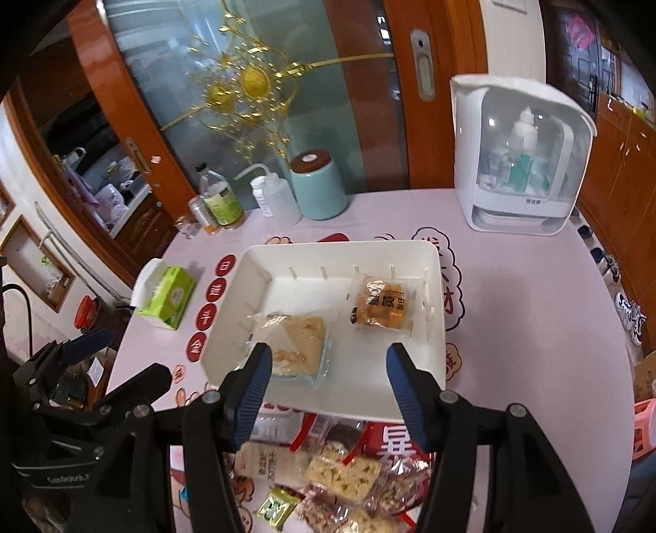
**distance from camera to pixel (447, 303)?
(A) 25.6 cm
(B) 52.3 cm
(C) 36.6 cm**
C

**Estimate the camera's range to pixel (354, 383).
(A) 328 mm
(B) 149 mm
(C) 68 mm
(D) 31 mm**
A

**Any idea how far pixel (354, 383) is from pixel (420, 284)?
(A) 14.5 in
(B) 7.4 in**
B

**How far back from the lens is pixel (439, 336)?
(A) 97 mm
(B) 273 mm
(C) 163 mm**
B

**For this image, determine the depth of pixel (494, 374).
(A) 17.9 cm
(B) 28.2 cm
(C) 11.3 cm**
B

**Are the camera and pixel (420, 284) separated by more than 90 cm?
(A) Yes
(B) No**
B

